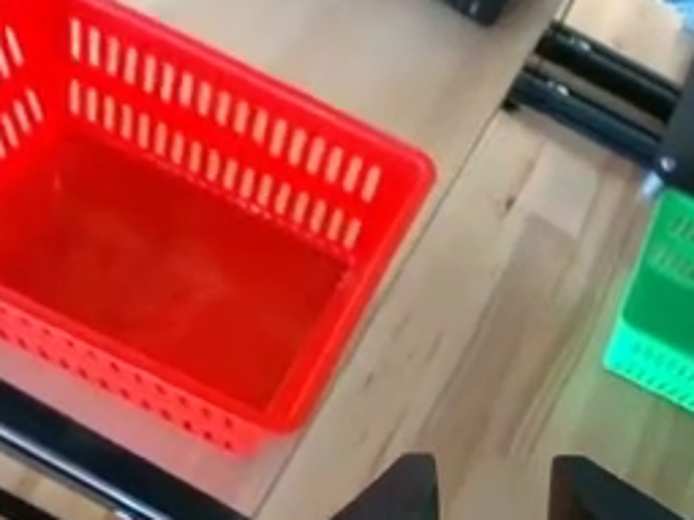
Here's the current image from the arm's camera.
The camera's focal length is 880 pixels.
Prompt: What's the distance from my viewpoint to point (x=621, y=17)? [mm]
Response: Estimated at 702 mm.

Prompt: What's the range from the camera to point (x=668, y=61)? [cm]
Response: Its depth is about 68.2 cm.

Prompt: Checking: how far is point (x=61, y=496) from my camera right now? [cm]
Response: Depth: 41.2 cm.

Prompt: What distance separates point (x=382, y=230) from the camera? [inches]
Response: About 12.5 in from the camera.

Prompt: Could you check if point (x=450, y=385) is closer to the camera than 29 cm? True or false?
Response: False.

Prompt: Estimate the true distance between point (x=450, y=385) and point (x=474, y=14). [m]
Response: It comes to 0.196 m.

